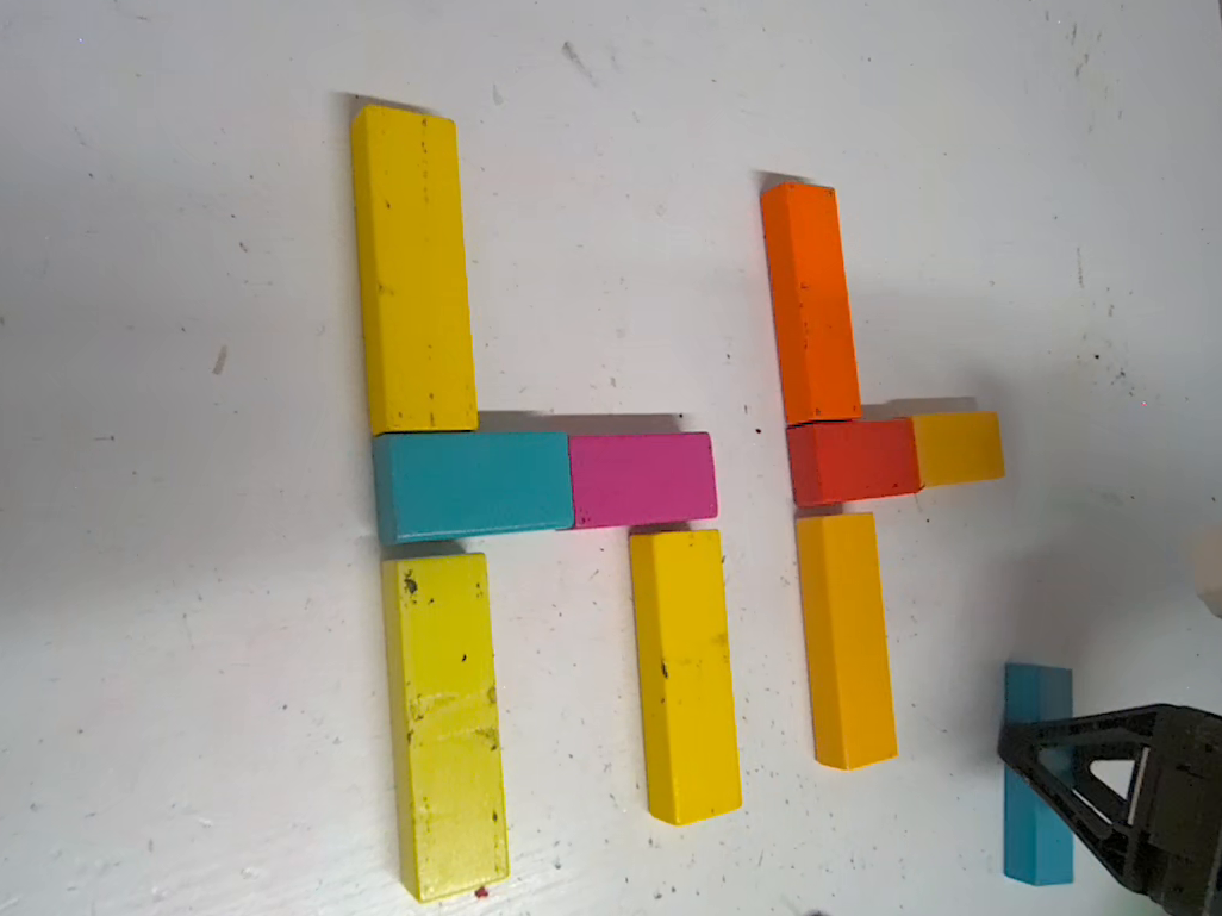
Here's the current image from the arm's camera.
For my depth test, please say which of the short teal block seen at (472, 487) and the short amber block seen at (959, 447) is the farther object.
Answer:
The short amber block sits farther back.
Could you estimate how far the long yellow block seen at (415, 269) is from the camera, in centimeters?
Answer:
23.1 centimeters, roughly.
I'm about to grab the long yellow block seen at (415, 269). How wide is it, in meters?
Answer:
Close to 0.032 meters.
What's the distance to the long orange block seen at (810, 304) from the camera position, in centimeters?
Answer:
It's 31.1 centimeters away.
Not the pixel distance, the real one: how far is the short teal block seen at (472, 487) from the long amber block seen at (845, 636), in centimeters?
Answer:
My estimate is 16.4 centimeters.
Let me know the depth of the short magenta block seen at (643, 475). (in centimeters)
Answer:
26.4 centimeters or so.
